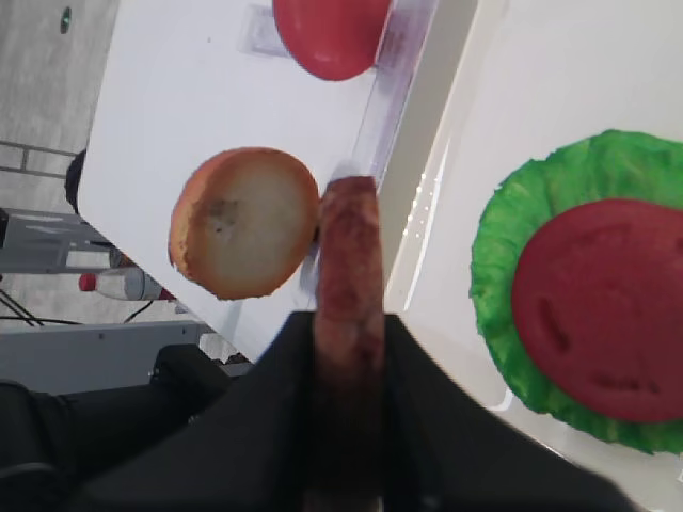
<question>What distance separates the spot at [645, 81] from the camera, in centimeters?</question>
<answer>Roughly 22.4 cm.</answer>
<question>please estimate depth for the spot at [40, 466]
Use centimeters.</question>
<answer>Roughly 32.1 cm.</answer>
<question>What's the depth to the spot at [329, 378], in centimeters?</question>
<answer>Roughly 9.7 cm.</answer>
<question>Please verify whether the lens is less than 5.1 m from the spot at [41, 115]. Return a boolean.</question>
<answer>True</answer>
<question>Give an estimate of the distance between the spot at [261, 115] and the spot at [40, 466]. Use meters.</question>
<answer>Roughly 0.281 m.</answer>
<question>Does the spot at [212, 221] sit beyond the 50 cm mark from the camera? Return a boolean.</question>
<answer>False</answer>
